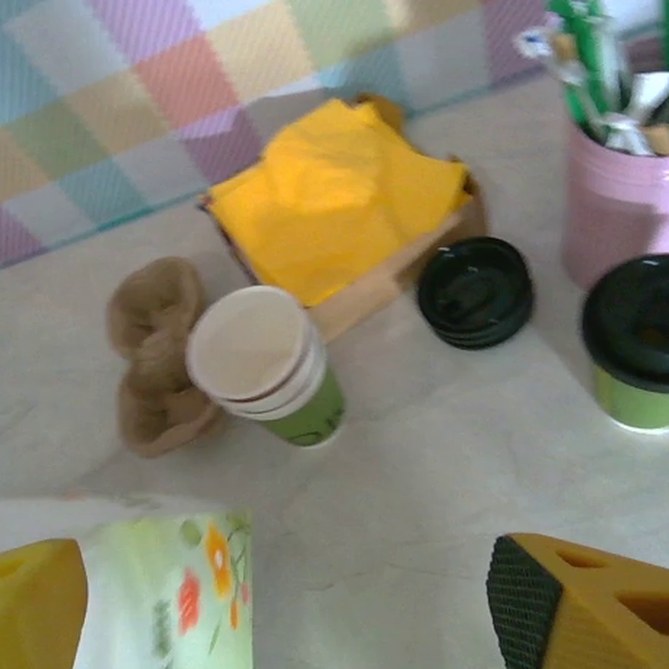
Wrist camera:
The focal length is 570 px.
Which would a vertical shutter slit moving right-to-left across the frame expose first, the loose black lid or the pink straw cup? the pink straw cup
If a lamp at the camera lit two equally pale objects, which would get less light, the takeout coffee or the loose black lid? the loose black lid
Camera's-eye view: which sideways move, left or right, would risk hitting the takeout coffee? right
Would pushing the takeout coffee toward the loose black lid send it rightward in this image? no
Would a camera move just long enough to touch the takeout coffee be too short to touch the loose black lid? yes
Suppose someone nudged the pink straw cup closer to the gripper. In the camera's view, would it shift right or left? left
